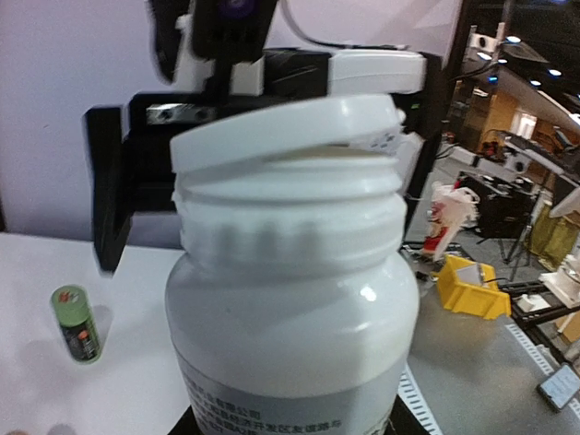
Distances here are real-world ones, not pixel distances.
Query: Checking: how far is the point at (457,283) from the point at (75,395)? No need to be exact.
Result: Somewhere around 68 centimeters.
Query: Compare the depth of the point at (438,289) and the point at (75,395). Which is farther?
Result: The point at (438,289) is further.
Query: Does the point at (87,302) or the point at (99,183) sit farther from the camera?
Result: Farther: the point at (87,302)
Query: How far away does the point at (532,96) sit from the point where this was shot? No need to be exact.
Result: About 321 centimeters.
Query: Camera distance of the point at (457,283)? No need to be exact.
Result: It's roughly 57 centimeters from the lens.
